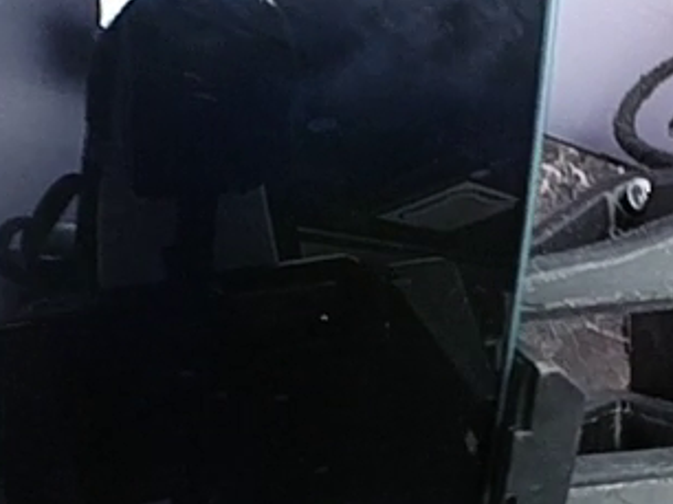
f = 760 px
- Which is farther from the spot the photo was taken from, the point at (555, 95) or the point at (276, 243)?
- the point at (555, 95)
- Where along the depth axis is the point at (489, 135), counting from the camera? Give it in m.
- approximately 0.091 m
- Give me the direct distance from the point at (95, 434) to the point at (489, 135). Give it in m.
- approximately 0.062 m
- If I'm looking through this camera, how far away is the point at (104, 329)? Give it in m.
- approximately 0.089 m
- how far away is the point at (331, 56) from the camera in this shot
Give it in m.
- approximately 0.086 m
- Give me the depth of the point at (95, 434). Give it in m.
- approximately 0.092 m
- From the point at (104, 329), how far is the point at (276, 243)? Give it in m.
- approximately 0.023 m
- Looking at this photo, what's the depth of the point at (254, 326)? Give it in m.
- approximately 0.092 m
